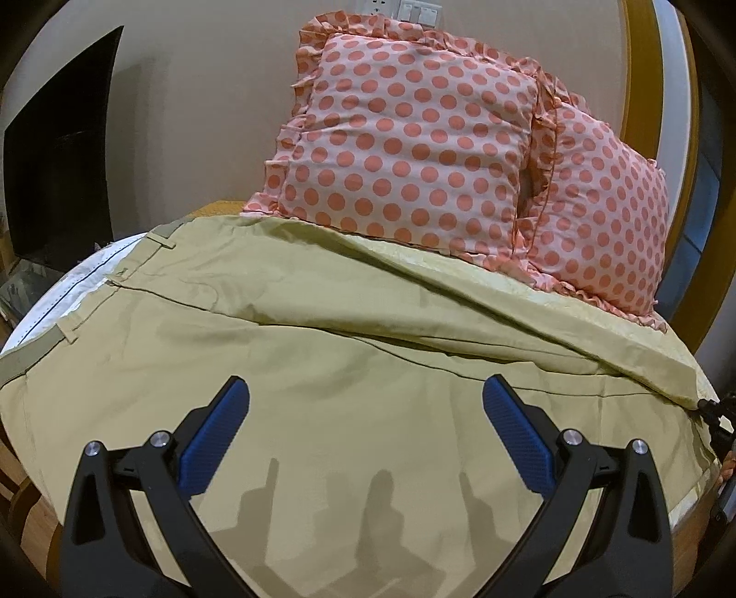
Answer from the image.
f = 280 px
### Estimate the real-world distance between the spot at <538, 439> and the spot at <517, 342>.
About 8.1in

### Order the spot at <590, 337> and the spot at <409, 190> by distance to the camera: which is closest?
The spot at <590, 337>

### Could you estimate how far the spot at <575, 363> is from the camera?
About 9.5in

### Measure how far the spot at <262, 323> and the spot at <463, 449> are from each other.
About 7.0in

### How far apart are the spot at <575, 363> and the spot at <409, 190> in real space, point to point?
About 13.1in

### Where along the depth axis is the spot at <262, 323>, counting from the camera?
About 8.6in

